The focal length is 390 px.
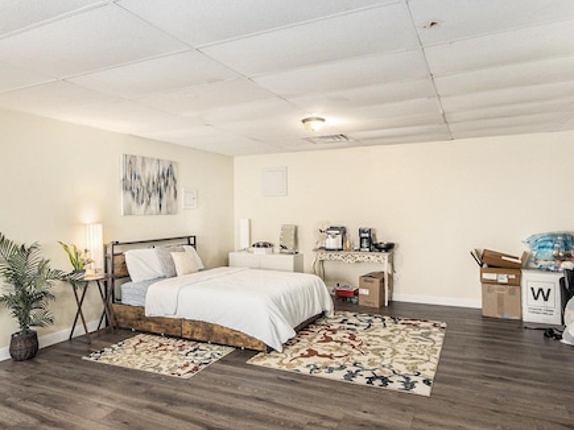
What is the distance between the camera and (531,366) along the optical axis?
12.2 ft

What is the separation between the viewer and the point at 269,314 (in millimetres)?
4073

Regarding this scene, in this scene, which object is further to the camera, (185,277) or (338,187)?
(338,187)

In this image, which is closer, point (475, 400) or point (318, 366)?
point (475, 400)

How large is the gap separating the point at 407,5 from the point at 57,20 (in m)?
1.91

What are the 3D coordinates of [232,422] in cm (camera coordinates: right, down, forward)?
(-38, 144, 270)

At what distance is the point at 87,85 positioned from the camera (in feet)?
10.5

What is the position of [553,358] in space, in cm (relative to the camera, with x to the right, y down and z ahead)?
(261, 141, 390)

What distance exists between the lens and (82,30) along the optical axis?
7.41 feet

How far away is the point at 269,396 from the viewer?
309 cm

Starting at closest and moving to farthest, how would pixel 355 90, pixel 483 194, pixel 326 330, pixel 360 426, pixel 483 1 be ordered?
pixel 483 1, pixel 360 426, pixel 355 90, pixel 326 330, pixel 483 194

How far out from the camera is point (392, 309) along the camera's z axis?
5.83m

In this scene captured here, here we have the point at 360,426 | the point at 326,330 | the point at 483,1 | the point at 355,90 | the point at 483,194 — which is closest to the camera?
the point at 483,1

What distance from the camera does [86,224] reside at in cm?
474

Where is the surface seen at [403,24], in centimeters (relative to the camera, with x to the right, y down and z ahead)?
(67, -111, 227)

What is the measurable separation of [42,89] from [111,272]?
8.09 ft

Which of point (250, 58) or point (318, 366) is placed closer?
point (250, 58)

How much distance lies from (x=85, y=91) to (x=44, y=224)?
176 centimetres

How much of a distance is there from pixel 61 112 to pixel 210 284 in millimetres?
2507

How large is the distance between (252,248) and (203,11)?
5.33 meters

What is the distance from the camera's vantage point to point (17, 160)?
4022 millimetres

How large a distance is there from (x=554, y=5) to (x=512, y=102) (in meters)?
2.00

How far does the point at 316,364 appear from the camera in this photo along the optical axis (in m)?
3.71
